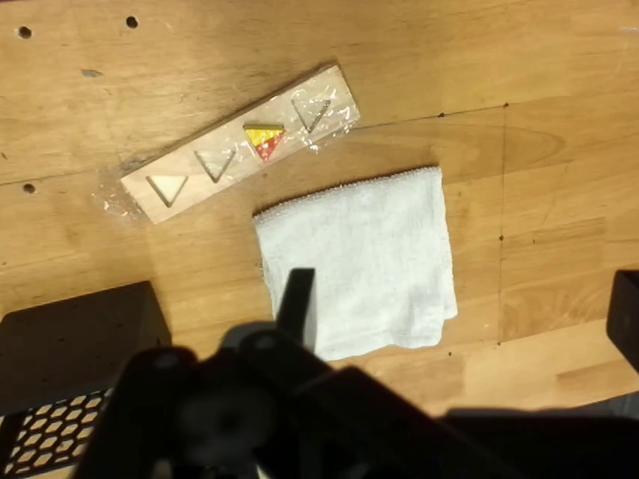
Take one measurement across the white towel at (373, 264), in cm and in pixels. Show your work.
True size: about 20.1 cm
Edges: (266, 280), (450, 253)
Apparent size = sqrt((450 - 266)^2 + (280 - 253)^2) = 186 px
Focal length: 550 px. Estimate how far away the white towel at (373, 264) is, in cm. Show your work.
Distance from the camera = focal length * true size / apparent size = 550 * 20.1 / 186 = 59.4 cm
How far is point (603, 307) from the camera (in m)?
0.70
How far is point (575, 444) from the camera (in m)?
0.09
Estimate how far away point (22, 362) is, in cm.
45.1
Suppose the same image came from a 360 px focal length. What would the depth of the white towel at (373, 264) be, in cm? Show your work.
Distance from the camera = focal length * true size / apparent size = 360 * 20.1 / 186 = 38.9 cm
